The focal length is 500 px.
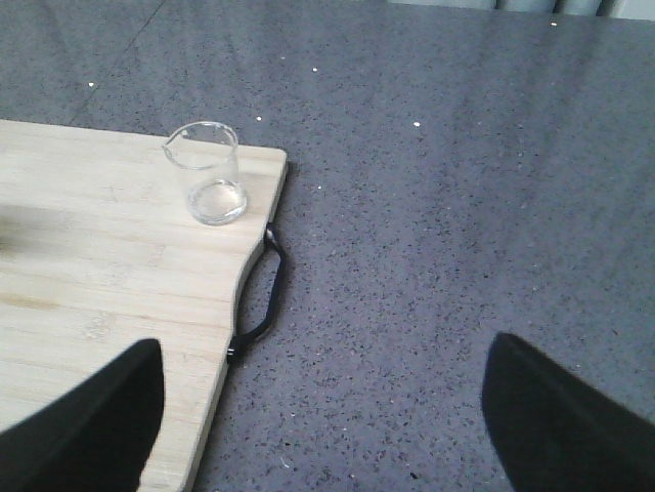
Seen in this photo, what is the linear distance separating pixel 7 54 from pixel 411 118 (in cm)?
44.8

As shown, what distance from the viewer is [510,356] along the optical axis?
10.4cm

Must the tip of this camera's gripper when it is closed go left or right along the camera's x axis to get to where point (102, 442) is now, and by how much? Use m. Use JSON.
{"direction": "left", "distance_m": 0.039}

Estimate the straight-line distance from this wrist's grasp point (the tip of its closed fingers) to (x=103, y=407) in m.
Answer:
0.050

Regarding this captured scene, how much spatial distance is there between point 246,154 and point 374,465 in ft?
0.865

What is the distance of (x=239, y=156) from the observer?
16.75 inches

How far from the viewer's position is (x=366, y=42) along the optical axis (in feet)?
1.912

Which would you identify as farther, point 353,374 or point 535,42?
point 535,42

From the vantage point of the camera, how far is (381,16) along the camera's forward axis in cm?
62.0

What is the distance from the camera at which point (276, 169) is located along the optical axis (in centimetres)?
41.5

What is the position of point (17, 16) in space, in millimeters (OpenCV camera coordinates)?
(-381, -265, 612)

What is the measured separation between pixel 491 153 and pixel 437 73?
13.5cm

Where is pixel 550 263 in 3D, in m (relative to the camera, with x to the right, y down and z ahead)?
(0.163, 0.021, 0.376)

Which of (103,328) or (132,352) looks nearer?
(132,352)

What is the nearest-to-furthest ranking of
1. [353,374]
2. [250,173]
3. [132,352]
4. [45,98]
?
[132,352]
[353,374]
[250,173]
[45,98]

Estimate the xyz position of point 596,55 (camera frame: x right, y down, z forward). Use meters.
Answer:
(0.297, -0.201, 0.567)

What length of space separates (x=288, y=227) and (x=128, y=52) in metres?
0.319

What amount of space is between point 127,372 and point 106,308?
256 mm

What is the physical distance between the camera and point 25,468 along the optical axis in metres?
0.067

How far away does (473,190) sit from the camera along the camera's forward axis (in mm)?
427

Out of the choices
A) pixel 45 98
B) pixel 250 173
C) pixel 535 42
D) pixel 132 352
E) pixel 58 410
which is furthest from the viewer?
pixel 535 42

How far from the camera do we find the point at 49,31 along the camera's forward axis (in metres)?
0.589

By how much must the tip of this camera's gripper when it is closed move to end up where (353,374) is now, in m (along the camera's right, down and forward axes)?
(0.013, 0.056, 0.200)

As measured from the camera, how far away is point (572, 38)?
59.2 centimetres

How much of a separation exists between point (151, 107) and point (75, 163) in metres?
0.111

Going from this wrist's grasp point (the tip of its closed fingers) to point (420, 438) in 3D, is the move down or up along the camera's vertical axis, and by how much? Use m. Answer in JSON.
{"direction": "down", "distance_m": 0.086}
